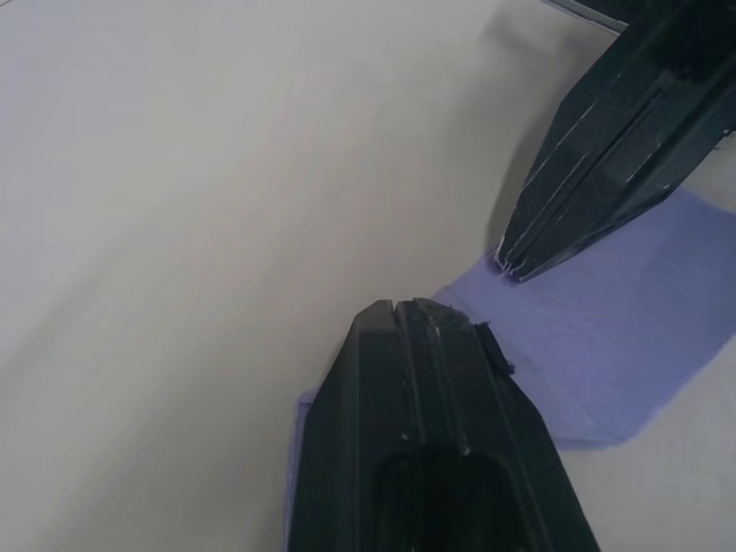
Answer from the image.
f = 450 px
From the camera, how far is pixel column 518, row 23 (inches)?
5.2 inches
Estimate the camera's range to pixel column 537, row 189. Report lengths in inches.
3.6 inches
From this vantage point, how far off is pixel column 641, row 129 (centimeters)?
8.3 centimeters
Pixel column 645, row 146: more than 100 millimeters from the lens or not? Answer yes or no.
no
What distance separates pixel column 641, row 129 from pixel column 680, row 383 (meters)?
0.050 meters
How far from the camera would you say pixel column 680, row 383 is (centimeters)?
8.8 centimeters
